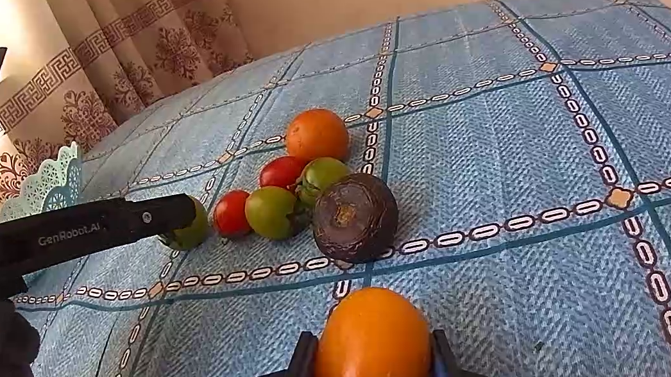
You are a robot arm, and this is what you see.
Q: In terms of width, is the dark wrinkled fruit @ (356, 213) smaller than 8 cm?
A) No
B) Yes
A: B) Yes
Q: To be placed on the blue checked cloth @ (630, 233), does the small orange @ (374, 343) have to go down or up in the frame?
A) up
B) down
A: A) up
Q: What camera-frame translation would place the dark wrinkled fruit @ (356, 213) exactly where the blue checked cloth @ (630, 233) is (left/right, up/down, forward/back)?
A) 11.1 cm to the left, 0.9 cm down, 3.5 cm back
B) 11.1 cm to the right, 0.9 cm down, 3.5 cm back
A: B) 11.1 cm to the right, 0.9 cm down, 3.5 cm back
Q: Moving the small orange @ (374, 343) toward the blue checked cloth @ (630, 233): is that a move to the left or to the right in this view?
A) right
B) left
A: A) right
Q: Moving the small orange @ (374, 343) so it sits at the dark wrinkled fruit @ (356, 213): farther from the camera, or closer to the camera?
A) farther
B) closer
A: A) farther
